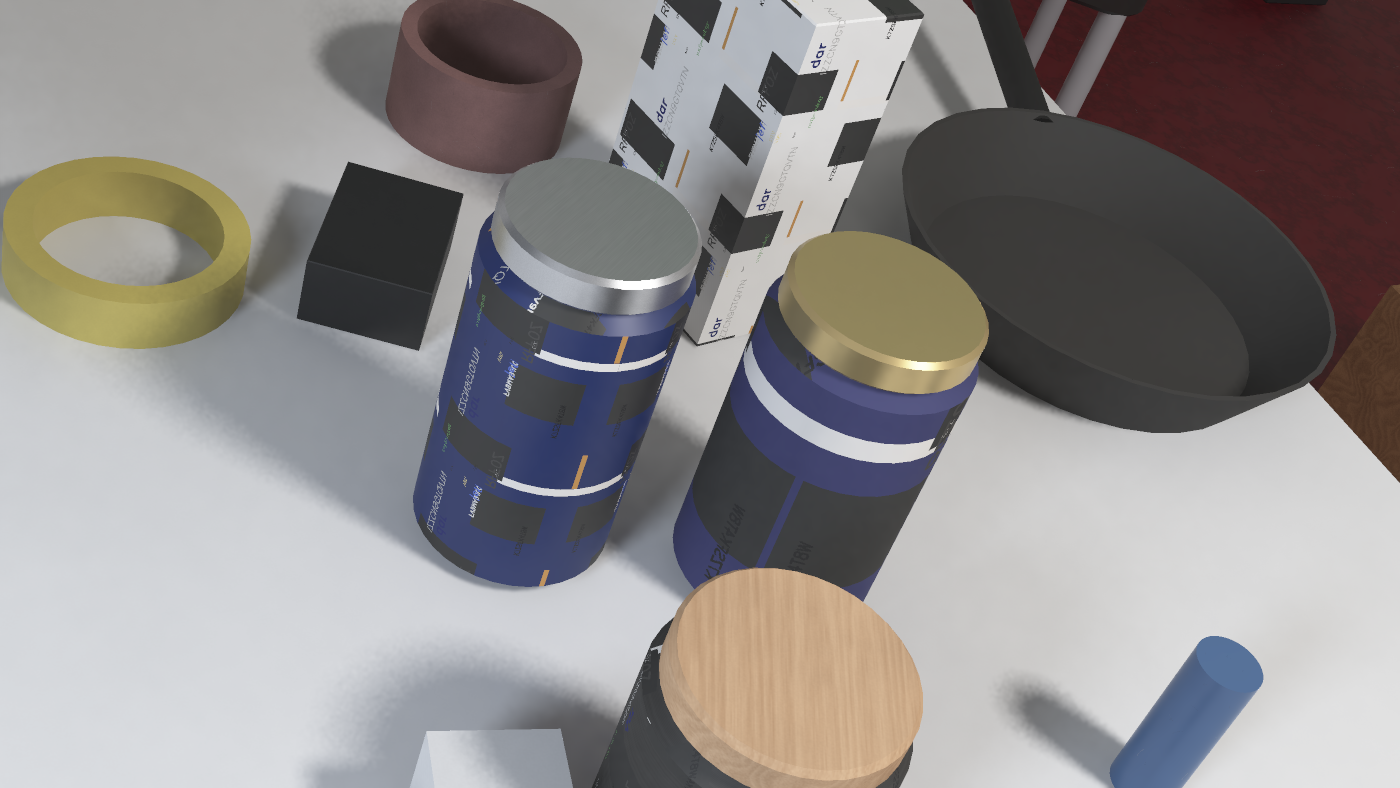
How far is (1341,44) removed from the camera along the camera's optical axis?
3.041m

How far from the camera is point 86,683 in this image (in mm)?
580

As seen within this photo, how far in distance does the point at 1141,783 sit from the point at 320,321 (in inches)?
15.18

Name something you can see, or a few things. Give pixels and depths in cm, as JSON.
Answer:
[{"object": "pan", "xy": [1110, 261], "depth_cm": 96.4}]

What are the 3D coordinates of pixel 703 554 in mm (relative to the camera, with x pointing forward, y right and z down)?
(673, 1, 62)

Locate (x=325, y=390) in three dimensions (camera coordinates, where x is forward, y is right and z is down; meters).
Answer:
(0.716, -0.154, -0.001)

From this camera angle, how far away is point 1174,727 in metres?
0.646

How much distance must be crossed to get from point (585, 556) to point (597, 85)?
371 mm

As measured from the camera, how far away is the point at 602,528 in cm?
66.1

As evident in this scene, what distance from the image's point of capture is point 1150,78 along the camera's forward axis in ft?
8.914

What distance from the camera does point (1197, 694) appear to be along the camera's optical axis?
2.081ft

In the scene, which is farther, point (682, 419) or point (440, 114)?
point (440, 114)

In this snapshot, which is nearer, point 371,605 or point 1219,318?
point 371,605

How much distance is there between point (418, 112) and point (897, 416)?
353 millimetres

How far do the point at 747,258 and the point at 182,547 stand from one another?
28.3 centimetres

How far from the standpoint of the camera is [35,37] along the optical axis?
84.0cm

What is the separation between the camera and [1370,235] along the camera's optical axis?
2535mm

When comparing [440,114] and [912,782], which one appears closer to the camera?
[912,782]
